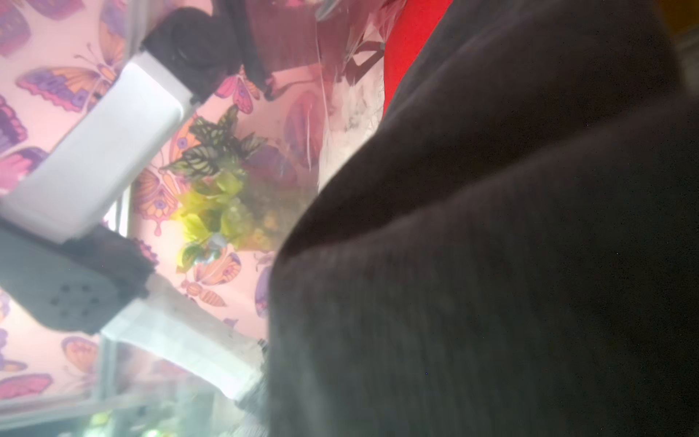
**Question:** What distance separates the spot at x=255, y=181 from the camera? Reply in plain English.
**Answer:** About 51.3 centimetres from the camera.

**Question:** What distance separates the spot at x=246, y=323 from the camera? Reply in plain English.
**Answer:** About 70.4 centimetres from the camera.

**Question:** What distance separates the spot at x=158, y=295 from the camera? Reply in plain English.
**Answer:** About 27.6 centimetres from the camera.

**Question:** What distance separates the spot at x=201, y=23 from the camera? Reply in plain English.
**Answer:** About 22.4 centimetres from the camera.

